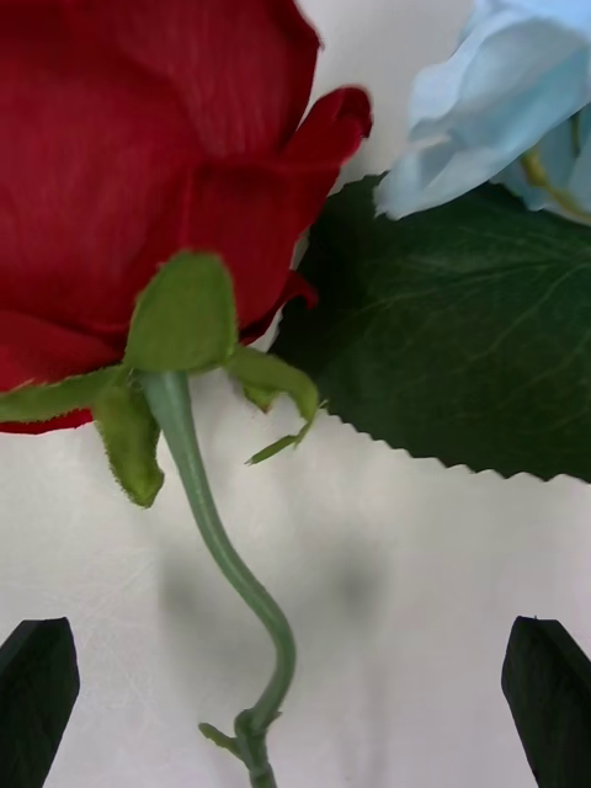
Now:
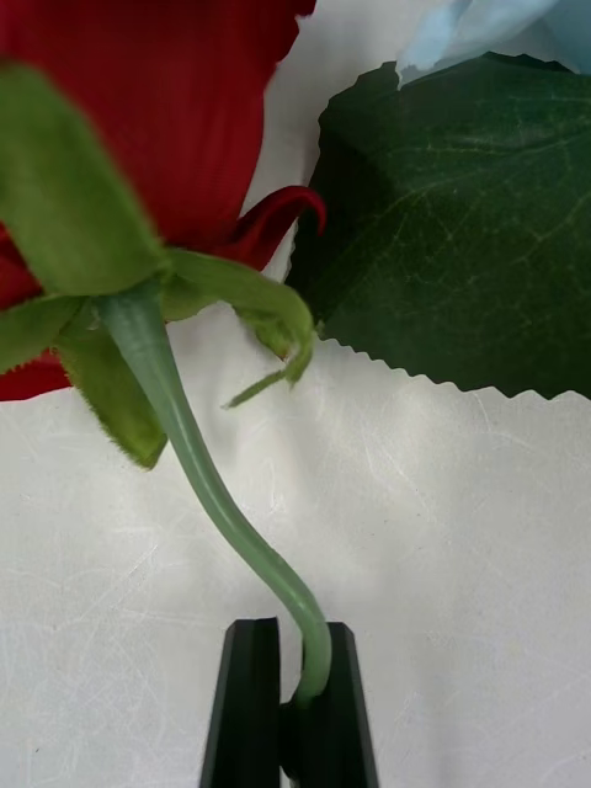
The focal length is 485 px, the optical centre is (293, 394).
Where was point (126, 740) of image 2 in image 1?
[110, 733]
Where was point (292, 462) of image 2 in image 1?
[271, 498]
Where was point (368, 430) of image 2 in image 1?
[337, 475]
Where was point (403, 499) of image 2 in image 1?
[363, 533]
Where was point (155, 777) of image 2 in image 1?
[134, 765]
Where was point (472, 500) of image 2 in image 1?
[419, 536]
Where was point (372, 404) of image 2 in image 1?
[342, 454]
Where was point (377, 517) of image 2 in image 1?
[340, 547]
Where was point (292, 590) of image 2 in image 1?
[269, 610]
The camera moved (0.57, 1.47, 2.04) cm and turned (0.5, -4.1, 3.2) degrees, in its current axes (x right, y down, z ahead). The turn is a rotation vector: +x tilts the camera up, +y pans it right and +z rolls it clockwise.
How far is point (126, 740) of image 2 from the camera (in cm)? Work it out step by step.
In image 1: (110, 733)
Lens distortion: too large to triangulate
Depth by eye: about 13.4 cm
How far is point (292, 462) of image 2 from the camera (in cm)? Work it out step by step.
In image 1: (271, 498)
Lens distortion: small
Corrected for the turn = (271, 498) rotated by (-0.5, 4.1, -3.2) degrees = (312, 503)
Disparity in y = 503 - 462 = 41 px
Pixels from centre = 503 - 394 = 109 px
Depth = (focal length * move down - pixels from centre * move ahead) / disparity = (485 * 1.47 - 109 * 2.04) / 41 = (712.95 - 222.36) / 41 = 490.59 / 41 = 12.0 cm
